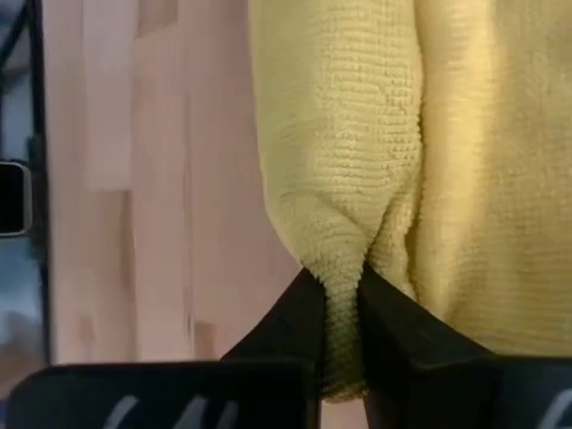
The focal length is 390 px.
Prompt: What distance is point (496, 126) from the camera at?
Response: 93 mm

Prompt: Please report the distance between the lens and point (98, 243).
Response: 209 mm

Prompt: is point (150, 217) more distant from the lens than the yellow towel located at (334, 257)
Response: yes

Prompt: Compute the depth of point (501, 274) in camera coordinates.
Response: 91 mm

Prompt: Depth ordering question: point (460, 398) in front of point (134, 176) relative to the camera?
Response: yes

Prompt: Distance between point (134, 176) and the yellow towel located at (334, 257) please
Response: 128 mm

